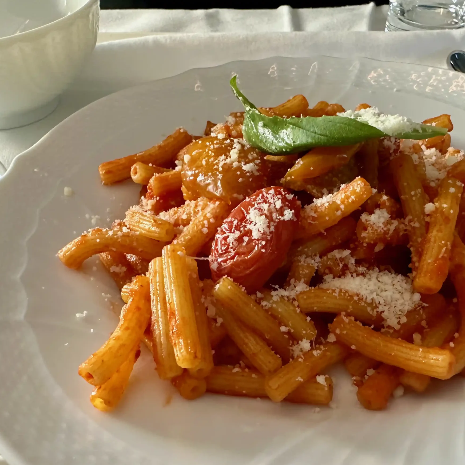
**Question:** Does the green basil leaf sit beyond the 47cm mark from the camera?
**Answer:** No.

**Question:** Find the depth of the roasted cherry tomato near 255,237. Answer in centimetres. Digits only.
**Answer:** 25.8

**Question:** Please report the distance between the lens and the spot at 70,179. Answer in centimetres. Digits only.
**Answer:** 30.4

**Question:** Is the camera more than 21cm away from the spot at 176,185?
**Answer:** Yes.

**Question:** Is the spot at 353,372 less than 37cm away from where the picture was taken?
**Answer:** Yes.

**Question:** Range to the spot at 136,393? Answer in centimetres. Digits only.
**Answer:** 24.2

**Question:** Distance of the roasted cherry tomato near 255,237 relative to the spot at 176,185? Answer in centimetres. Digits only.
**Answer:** 5.9

